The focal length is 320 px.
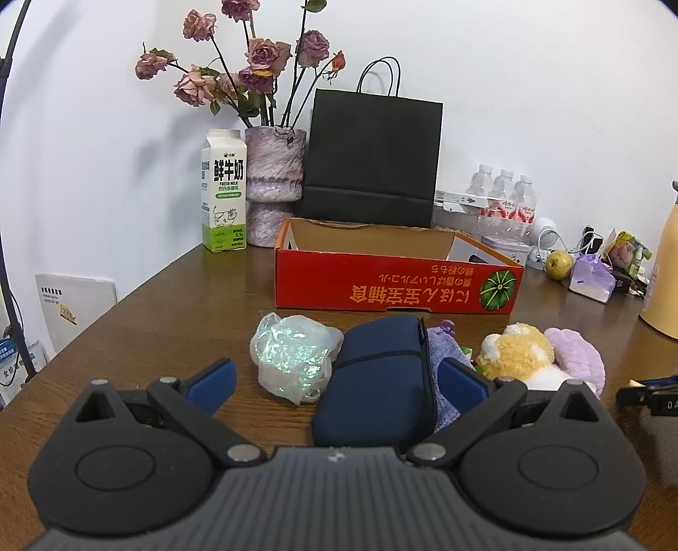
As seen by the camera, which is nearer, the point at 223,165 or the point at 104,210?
the point at 223,165

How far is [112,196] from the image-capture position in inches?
27.10

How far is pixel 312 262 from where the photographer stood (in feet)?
1.15

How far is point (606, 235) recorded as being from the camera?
29.25 inches

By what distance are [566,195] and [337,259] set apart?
0.78 metres

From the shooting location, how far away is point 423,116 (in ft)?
1.78

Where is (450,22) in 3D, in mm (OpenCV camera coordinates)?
(284, -653, 554)

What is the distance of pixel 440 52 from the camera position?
58.9 cm

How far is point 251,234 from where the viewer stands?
630 mm

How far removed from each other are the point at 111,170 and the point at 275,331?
2.632 feet

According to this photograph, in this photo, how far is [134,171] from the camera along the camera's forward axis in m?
0.67

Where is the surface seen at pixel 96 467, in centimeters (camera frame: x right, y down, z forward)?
(-5.0, 3.8, 4.2)

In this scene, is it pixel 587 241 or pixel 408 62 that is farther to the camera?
pixel 587 241

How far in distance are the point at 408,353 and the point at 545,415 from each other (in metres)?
0.14

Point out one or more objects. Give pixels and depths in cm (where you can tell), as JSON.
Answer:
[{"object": "iridescent plastic bag", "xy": [292, 355], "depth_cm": 20.8}, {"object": "milk carton", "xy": [224, 190], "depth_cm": 54.6}, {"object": "navy pouch", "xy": [379, 381]}, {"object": "grey-purple cloth", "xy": [442, 344]}, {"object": "red box", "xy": [394, 282], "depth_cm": 36.9}, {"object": "black paper bag", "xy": [373, 157], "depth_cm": 57.8}]

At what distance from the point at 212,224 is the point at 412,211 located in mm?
390

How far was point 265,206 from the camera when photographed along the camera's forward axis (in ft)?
1.99

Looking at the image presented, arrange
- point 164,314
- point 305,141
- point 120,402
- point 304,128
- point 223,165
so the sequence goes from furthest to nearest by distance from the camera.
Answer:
point 304,128 → point 305,141 → point 223,165 → point 164,314 → point 120,402
